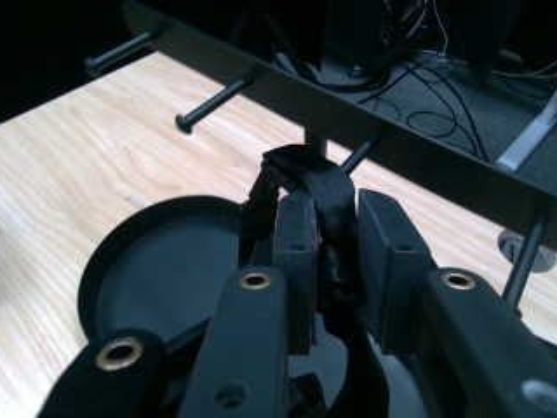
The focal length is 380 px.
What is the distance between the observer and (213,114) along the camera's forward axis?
18.52 inches

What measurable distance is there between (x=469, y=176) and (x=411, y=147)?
0.076ft

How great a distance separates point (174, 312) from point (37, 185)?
22.2 cm

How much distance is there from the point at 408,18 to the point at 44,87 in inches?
57.42

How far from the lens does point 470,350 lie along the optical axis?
51 mm

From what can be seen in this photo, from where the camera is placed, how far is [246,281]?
0.234 feet

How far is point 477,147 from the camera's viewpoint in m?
1.356

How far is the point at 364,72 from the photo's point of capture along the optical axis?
5.204 feet

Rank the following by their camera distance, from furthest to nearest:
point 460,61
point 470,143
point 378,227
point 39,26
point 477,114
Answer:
1. point 460,61
2. point 477,114
3. point 470,143
4. point 39,26
5. point 378,227

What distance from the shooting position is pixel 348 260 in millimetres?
95

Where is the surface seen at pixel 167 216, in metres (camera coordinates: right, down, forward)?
(-0.100, 0.007, 0.353)

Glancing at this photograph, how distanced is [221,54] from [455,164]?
0.115 m

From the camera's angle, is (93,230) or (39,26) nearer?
(93,230)

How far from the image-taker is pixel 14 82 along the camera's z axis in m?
0.812

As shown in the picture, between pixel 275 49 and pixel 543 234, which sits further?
pixel 275 49

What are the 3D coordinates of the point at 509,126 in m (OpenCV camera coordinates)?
(0.908, -0.325, 1.421)

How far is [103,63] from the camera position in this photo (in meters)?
0.185

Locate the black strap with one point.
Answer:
(319, 201)
